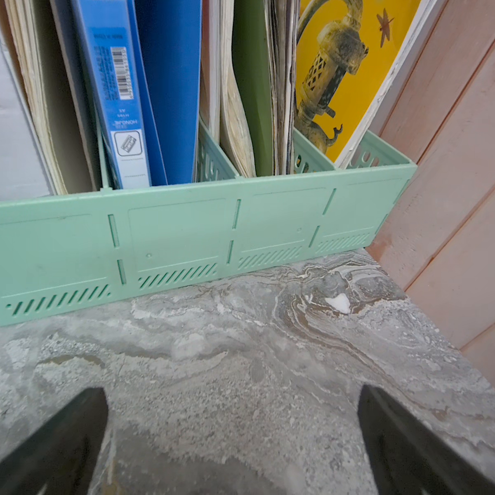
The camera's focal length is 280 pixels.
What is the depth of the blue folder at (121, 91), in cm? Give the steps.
True size: about 2.6 cm
Edge pixels: (96, 97), (147, 87)
Apparent size = sqrt((147 - 96)^2 + (97 - 87)^2) = 52 px
Distance = focal length * true size / apparent size = 280 * 2.6 / 52 = 14.0 cm
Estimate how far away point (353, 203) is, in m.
0.23
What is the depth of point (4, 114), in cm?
15.1
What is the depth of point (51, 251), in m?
0.16
